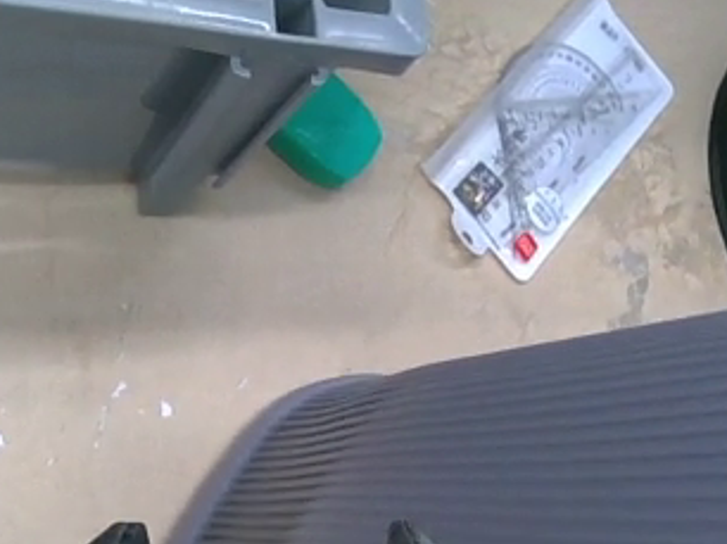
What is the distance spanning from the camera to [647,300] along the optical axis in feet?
1.748

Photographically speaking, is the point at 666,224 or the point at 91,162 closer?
the point at 91,162

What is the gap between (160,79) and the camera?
11.63 inches

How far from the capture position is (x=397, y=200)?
474 millimetres

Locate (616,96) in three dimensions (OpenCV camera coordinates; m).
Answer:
(0.145, -0.099, 0.553)

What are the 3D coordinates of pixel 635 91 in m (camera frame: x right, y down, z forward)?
(0.158, -0.103, 0.561)

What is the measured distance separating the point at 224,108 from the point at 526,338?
0.795 ft

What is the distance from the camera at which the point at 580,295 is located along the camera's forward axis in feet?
1.681

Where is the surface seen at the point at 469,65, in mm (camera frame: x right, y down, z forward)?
(56, -109, 515)

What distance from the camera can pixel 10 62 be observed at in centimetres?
27.8

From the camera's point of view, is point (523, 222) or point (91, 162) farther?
point (523, 222)

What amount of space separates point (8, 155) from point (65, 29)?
0.131 m

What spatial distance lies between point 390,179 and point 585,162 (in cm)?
12.4

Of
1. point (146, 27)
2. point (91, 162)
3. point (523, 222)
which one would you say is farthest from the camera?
point (523, 222)

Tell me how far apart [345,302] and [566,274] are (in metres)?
0.136

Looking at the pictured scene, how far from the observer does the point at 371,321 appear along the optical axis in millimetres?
451

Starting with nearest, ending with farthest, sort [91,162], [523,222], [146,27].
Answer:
[146,27] → [91,162] → [523,222]

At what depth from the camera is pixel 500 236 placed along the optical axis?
0.494m

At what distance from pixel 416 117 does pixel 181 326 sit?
171 mm

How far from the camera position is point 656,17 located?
23.10 inches

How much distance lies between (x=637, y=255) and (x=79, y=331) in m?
0.316

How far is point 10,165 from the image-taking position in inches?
14.78
